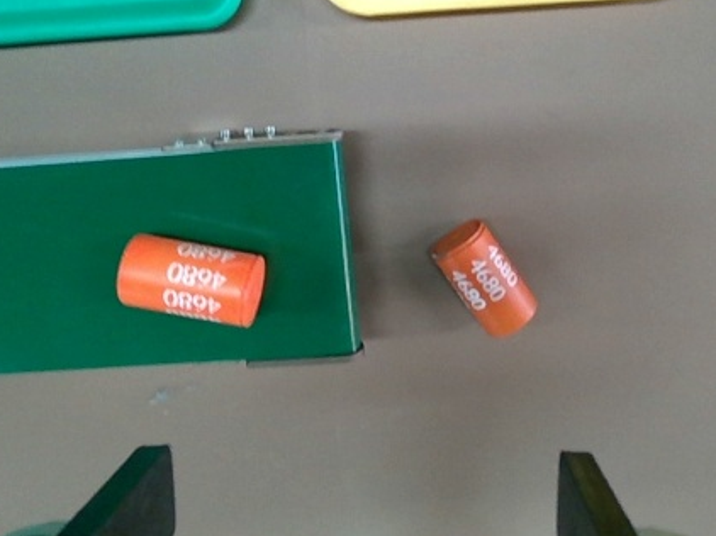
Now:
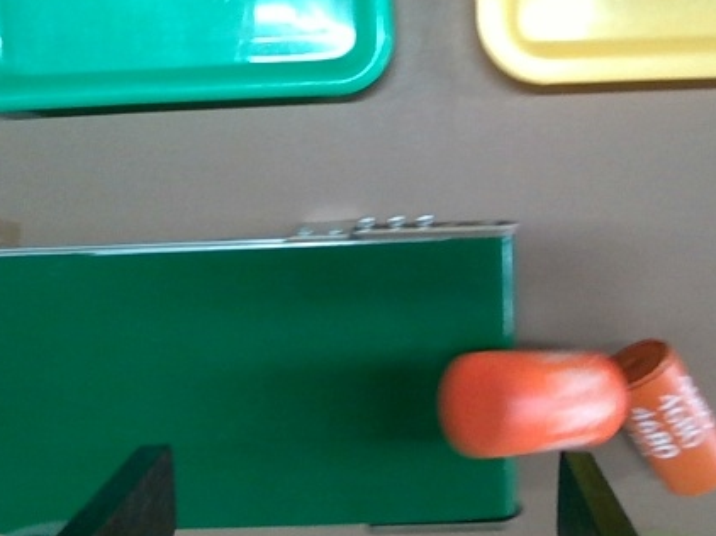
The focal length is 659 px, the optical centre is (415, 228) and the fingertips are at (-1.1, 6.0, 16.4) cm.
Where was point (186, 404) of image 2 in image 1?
[99, 278]
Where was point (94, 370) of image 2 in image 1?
[25, 255]
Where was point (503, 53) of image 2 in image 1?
out of view
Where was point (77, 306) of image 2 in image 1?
[6, 206]
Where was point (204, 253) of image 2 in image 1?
[101, 162]
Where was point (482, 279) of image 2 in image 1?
[318, 176]
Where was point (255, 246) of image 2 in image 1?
[139, 156]
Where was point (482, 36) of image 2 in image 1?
out of view
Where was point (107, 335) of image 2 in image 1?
[32, 227]
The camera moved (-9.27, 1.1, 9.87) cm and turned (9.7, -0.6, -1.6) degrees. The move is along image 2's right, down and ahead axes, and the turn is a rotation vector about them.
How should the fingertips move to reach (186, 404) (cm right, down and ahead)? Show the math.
Match in image 1: (99, 278)
Lens distortion: small
With the camera's turn undone = (99, 278) rotated by (-9.7, 0.6, 1.6) degrees = (96, 383)
Disparity in x = 96 - 186 = -90 px
Pixels from centre = 96 - 415 = -319 px
Depth = (focal length · move right - pixels from centre · move ahead) / disparity = (659 · (-9.27) - (-319) · 9.87) / (-90) = (-6108.93 - (-3148.53)) / (-90) = -2960.4 / (-90) = 32.9 cm
Right of the camera = (x - centre x) · depth / focal length = (186 - 415) · 32.9 / 659 = -11.4 cm
Down from the camera = (y - centre y) · depth / focal length = (404 - 228) · 32.9 / 659 = 8.8 cm
Offset = (right, down, depth) - fingertips = (-11.4, 8.8, 32.9) - (-1.1, 6.0, 16.4) = (-10.3, 2.8, 16.5) cm
Is that point where the fingertips would close? no
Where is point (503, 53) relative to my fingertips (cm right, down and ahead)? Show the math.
Match in image 1: out of view, so can't triangulate
Depth ≈ 35.0 cm
Right of the camera = (x - centre x) · depth / focal length = (503 - 415) · 35.0 / 659 = 4.7 cm
Down from the camera = (y - centre y) · depth / focal length = (53 - 228) · 35.0 / 659 = -9.3 cm
Offset = (right, down, depth) - fingertips = (4.7, -9.3, 35.0) - (-1.1, 6.0, 16.4) = (5.8, -15.3, 18.6) cm
Is that point where the fingertips would close? no
